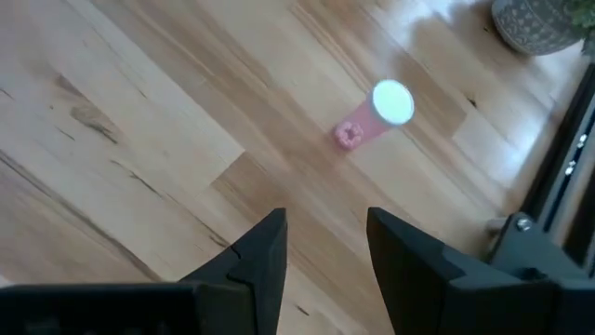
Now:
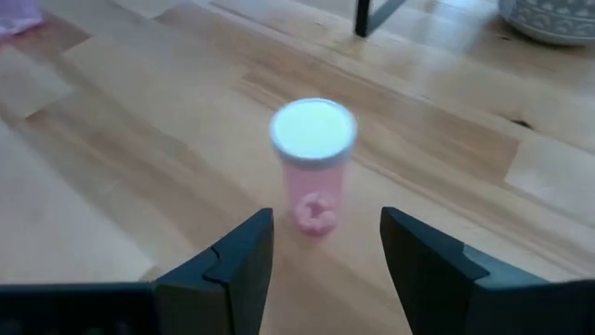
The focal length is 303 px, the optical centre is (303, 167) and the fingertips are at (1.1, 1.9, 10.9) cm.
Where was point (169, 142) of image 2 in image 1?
[243, 52]
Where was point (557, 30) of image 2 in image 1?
[516, 39]
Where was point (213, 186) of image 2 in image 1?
[281, 100]
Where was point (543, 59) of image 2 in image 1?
[501, 55]
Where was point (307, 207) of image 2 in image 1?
[345, 132]
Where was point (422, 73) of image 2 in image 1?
[427, 42]
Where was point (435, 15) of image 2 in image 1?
out of view
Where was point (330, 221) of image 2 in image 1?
[357, 142]
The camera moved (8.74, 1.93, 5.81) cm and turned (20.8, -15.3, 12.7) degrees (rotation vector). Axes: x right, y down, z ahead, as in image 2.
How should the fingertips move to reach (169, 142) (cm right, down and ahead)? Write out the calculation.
Same point in image 1: (243, 52)
Lens distortion: small
With the camera's turn undone = (243, 52) rotated by (-20.8, 15.3, -12.7) degrees = (316, 174)
Shift in x = 316 - 169 = 147 px
Pixels from centre = 316 - 303 = 13 px
Depth = (focal length * move right - pixels from centre * move ahead) / shift = (303 * 8.74 - 13 * 5.81) / 147 = (2648.22 - 75.53) / 147 = 2572.69 / 147 = 17.5 cm
Right of the camera = (x - centre x) * depth / focal length = (169 - 303) * 17.5 / 303 = -7.7 cm
Down from the camera = (y - centre y) * depth / focal length = (142 - 167) * 17.5 / 303 = -1.4 cm
Offset = (right, down, depth) - fingertips = (-7.7, -1.4, 17.5) - (1.1, 1.9, 10.9) = (-8.8, -3.3, 6.6) cm
Between the fingers? no
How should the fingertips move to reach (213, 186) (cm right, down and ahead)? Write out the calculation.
Same point in image 1: (281, 100)
Lens distortion: small
With the camera's turn undone = (281, 100) rotated by (-20.8, 15.3, -12.7) degrees = (361, 208)
Shift in x = 361 - 213 = 148 px
Pixels from centre = 361 - 303 = 58 px
Depth = (focal length * move right - pixels from centre * move ahead) / shift = (303 * 8.74 - 58 * 5.81) / 148 = (2648.22 - 336.98) / 148 = 2311.24 / 148 = 15.6 cm
Right of the camera = (x - centre x) * depth / focal length = (213 - 303) * 15.6 / 303 = -4.6 cm
Down from the camera = (y - centre y) * depth / focal length = (186 - 167) * 15.6 / 303 = 1.0 cm
Offset = (right, down, depth) - fingertips = (-4.6, 1.0, 15.6) - (1.1, 1.9, 10.9) = (-5.7, -0.9, 4.7) cm
Between the fingers? no
